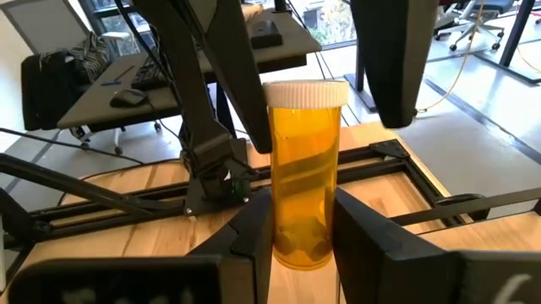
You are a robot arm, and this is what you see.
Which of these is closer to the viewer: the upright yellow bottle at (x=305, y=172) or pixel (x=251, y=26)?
upright yellow bottle at (x=305, y=172)
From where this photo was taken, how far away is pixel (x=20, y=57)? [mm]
2067
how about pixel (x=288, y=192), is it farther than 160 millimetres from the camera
No
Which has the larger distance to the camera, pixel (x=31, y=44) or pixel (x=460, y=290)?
pixel (x=31, y=44)
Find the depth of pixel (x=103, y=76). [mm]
1057
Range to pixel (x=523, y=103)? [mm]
2145
